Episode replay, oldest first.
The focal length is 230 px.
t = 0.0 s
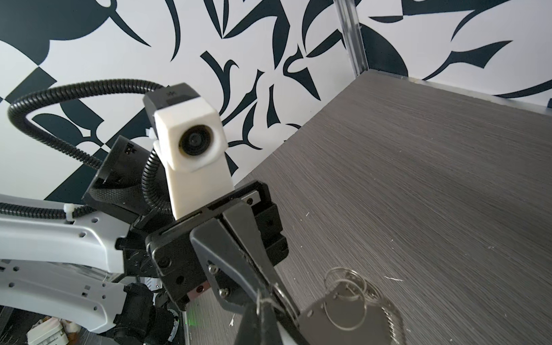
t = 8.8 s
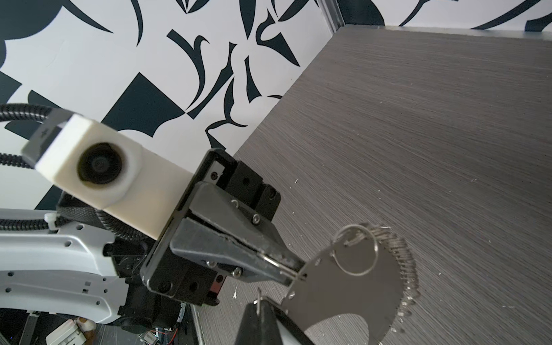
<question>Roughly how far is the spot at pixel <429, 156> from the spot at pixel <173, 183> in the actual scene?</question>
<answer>~367mm.</answer>
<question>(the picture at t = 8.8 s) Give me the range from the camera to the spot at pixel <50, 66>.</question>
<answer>~437mm.</answer>
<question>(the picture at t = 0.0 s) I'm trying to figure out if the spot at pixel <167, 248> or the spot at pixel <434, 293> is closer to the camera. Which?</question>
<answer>The spot at pixel <167, 248>.</answer>
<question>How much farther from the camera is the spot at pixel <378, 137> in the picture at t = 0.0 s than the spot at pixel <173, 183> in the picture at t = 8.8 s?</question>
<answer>365mm.</answer>
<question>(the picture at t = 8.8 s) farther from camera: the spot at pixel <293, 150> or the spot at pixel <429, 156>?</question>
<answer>The spot at pixel <293, 150>.</answer>
